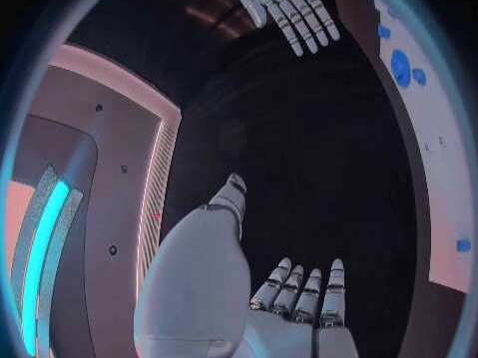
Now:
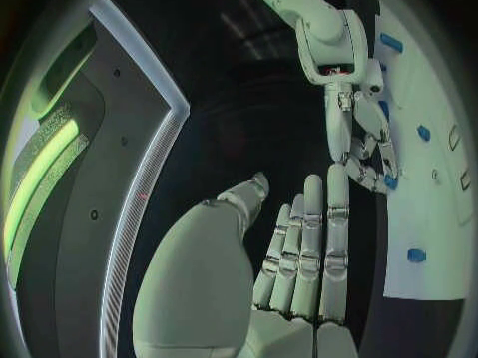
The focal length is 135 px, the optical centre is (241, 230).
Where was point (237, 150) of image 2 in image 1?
[237, 139]
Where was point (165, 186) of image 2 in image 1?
[173, 199]
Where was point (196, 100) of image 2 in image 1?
[185, 101]
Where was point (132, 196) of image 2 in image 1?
[145, 218]
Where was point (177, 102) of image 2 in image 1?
[166, 110]
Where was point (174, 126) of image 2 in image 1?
[169, 135]
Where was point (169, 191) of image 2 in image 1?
[178, 203]
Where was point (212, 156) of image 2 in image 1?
[213, 153]
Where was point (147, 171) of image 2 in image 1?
[153, 189]
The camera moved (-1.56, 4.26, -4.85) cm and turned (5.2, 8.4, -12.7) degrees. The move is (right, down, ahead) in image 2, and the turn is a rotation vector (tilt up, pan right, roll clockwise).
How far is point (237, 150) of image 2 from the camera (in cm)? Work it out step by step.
Match in image 1: (237, 139)
Lens distortion: too large to triangulate
Estimated depth ≈ 82.5 cm
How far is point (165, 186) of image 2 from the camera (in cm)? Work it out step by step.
Match in image 1: (173, 199)
Lens distortion: too large to triangulate
Estimated depth ≈ 106.4 cm
